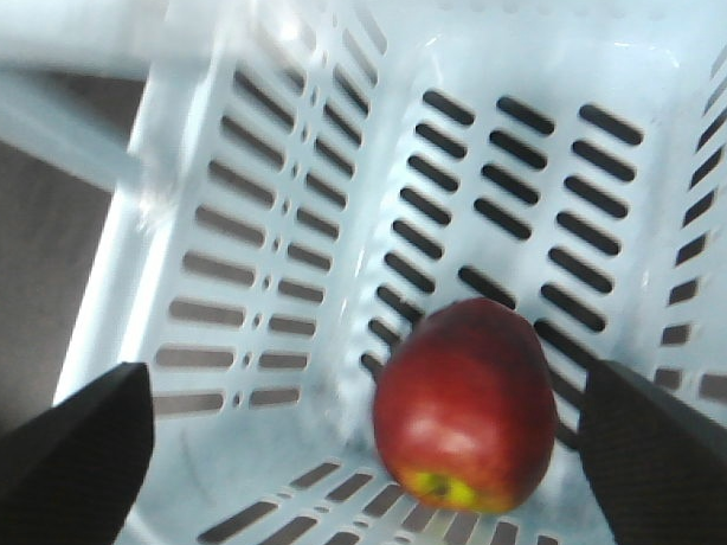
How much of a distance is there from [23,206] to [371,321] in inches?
11.22

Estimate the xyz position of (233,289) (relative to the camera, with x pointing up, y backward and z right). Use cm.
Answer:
(-0.7, -23.5, -5.2)

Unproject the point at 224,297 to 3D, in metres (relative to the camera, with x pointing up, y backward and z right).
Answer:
(-0.010, -0.230, -0.054)

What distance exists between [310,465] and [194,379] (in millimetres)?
73

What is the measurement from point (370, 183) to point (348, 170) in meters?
0.019

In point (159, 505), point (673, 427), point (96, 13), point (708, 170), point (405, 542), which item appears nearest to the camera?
point (673, 427)

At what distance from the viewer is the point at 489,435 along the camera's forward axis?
0.679 ft

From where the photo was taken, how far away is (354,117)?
30.0 cm

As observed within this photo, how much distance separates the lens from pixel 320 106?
0.267 metres

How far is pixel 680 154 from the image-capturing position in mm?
278

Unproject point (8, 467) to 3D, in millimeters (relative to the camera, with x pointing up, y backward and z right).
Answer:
(-25, -78, -46)

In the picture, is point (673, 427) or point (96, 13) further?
point (96, 13)

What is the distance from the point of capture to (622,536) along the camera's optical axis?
0.105 meters

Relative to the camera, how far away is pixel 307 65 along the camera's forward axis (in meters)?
0.250

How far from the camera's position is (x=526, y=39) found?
1.003 ft

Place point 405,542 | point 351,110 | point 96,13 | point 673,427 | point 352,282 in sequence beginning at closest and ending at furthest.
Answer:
point 673,427
point 96,13
point 405,542
point 351,110
point 352,282

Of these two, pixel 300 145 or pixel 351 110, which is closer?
pixel 300 145

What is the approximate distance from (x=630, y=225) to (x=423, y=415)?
14.8 cm

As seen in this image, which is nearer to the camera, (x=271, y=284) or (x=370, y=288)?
(x=271, y=284)

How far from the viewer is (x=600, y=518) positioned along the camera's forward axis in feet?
0.823

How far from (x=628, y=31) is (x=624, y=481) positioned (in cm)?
25.9

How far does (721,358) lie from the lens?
193 millimetres

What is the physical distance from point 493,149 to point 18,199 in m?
0.342
